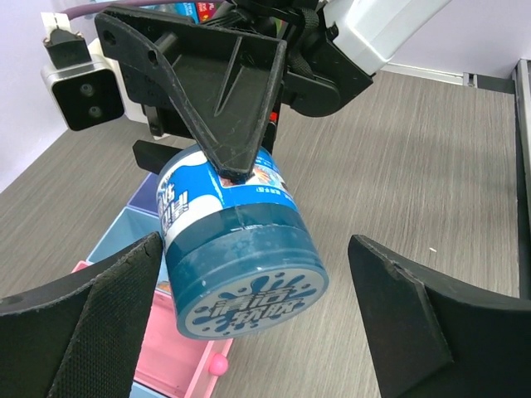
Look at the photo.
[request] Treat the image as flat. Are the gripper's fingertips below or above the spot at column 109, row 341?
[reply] above
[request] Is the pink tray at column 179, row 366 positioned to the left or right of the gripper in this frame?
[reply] left
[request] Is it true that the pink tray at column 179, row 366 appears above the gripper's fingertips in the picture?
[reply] no
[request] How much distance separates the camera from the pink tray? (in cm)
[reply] 33.5 cm
